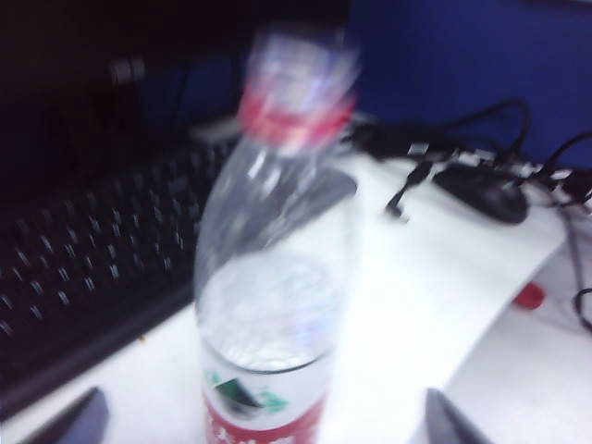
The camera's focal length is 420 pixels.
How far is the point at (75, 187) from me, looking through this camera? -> ~0.395 meters
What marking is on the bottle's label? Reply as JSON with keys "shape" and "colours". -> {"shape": "angular patch", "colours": ["green", "white", "red"]}
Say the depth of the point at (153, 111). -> ~0.564 meters
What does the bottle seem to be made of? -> It seems to be made of clear plastic.
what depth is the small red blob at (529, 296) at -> ~0.451 meters
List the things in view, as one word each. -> Bottle, keyboard, mouse, cables, desk
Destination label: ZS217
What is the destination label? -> It's ZS217.
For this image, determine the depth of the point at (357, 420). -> ~0.272 meters
